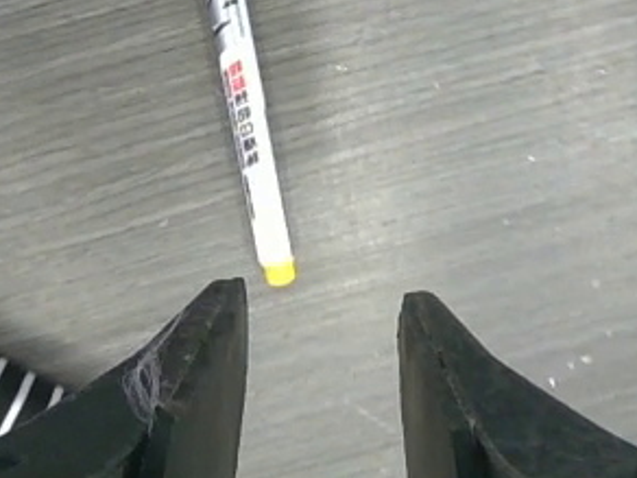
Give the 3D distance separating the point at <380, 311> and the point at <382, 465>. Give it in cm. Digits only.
5.7
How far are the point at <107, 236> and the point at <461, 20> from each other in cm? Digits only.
12.1
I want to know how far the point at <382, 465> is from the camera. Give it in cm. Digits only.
29.2
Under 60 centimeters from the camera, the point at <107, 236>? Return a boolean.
True
